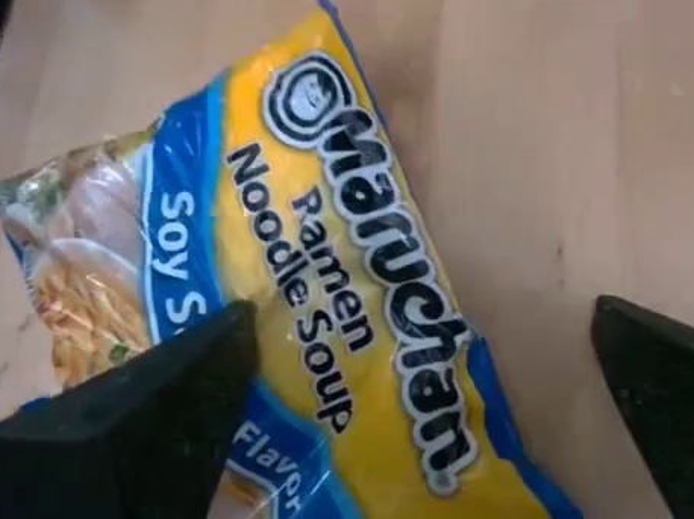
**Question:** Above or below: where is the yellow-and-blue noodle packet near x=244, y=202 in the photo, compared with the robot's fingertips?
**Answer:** Above

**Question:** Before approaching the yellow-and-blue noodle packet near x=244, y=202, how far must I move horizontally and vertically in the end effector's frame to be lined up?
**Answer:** Left by 1.6 inches, then up by 1.1 inches

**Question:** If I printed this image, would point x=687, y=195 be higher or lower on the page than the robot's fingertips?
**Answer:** Higher

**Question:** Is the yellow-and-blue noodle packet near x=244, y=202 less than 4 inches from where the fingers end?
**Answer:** Yes

